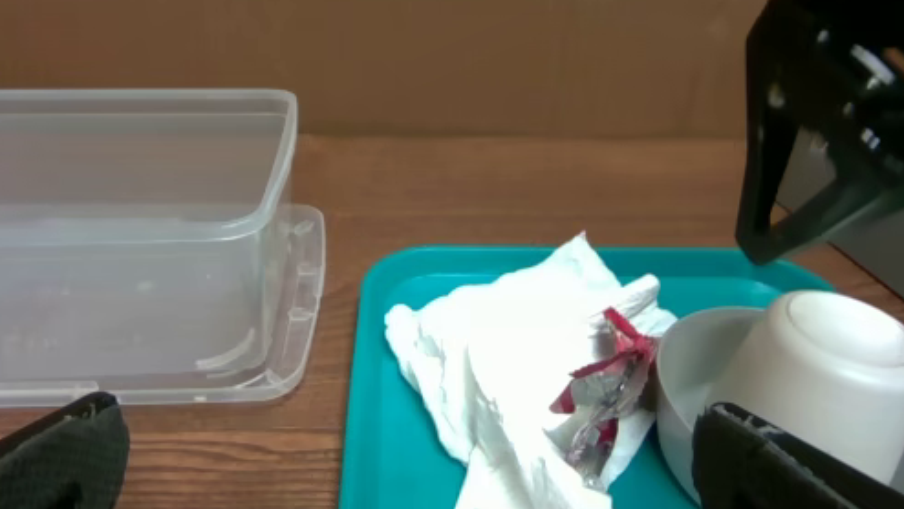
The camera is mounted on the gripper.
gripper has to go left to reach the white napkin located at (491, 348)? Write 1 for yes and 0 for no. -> 0
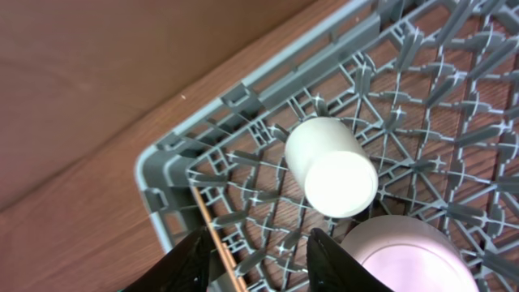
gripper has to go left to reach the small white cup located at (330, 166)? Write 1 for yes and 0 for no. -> 0
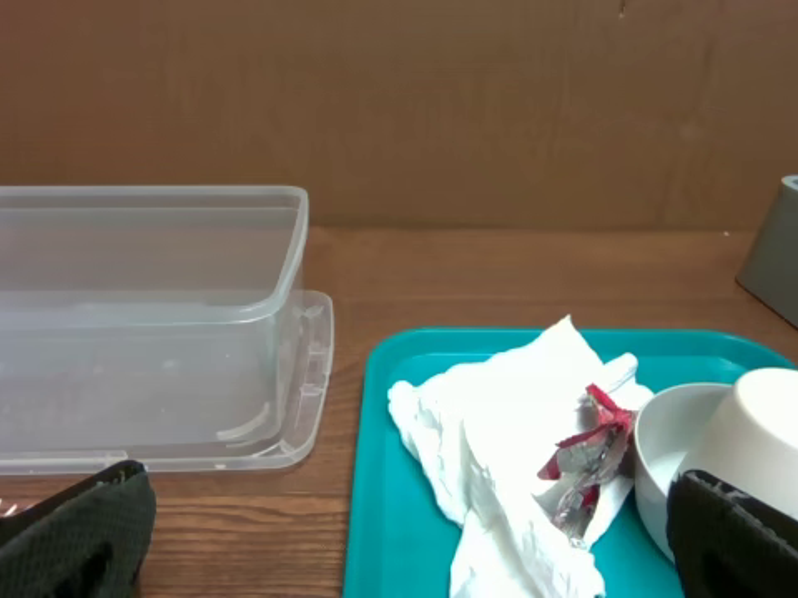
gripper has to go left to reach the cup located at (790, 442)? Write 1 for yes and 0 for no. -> 0
